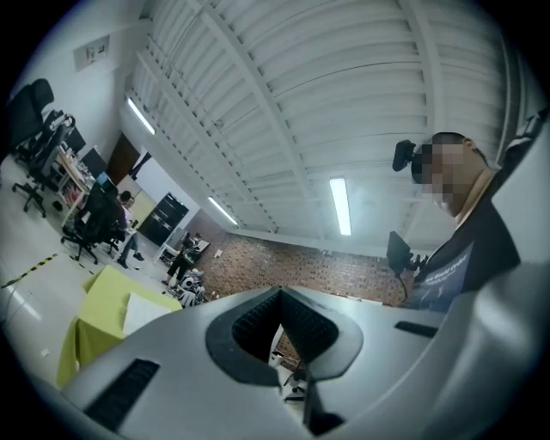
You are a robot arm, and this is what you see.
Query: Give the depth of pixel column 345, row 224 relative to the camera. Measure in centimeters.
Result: 188.8 centimeters.
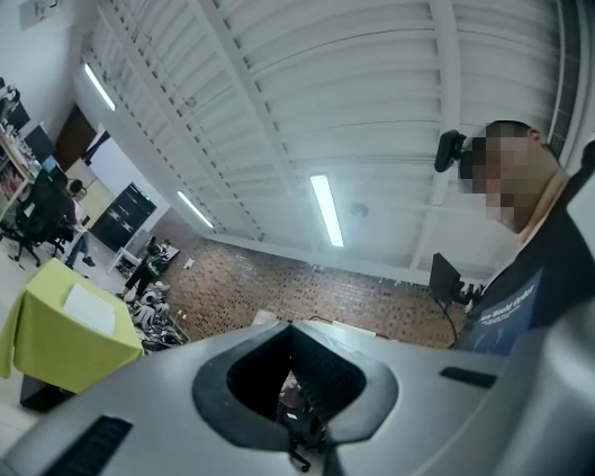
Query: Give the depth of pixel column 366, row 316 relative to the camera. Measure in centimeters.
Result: 222.9 centimeters.
